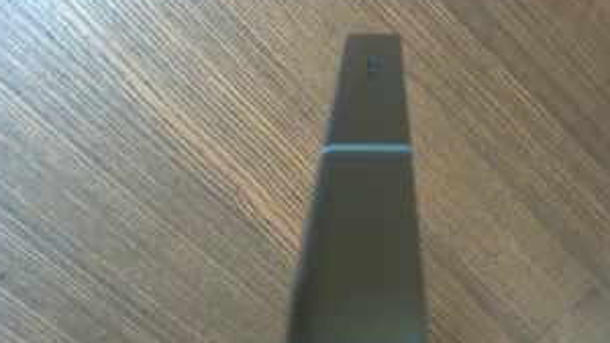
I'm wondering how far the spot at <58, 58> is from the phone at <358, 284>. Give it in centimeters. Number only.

26.5

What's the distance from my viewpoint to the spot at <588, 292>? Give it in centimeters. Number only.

33.5

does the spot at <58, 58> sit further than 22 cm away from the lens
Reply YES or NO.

YES.

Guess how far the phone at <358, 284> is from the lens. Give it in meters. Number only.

0.064

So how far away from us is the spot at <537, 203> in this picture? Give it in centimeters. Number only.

32.9

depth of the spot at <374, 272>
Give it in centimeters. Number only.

6.5

